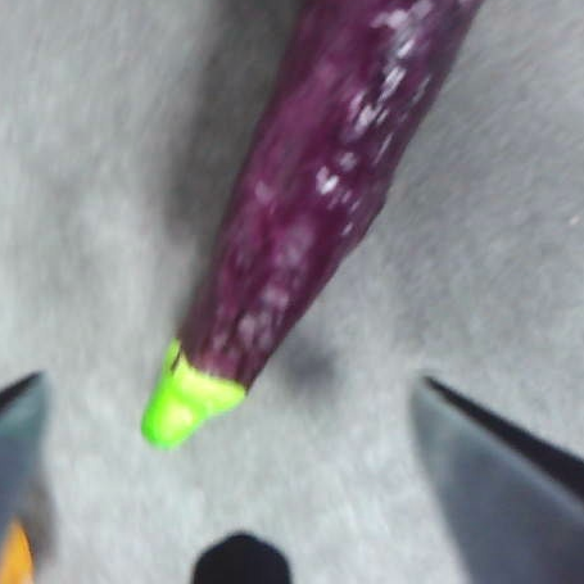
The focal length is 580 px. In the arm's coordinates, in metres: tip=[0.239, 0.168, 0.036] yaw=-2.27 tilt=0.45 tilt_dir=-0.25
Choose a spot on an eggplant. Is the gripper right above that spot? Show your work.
Eggplant: pixel (379, 35)
Going straight down, the gripper lands at: (238, 381)
Offset right in the picture ~ 0.032 m
Offset up in the picture ~ 0.074 m
Picture right, in the arm's axes = (cos(yaw), sin(yaw)) = (cos(-2.27), sin(-2.27)) = (-0.644, -0.765)
Picture up, in the arm's axes = (-sin(yaw), cos(yaw)) = (0.765, -0.644)
Move = offset right * picture right + offset up * picture up = 0.032 * (-0.644, -0.765) + 0.074 * (0.765, -0.644) = (0.036, -0.072) m
New position = tip + move = (0.239, 0.168) + (0.036, -0.072) = (0.275, 0.096) m
Distance to move = sqrt(0.036**2 + (-0.072)**2) = 0.080 m
Lined up (within 0.02 m)? 0.080 >= 0.02, so no
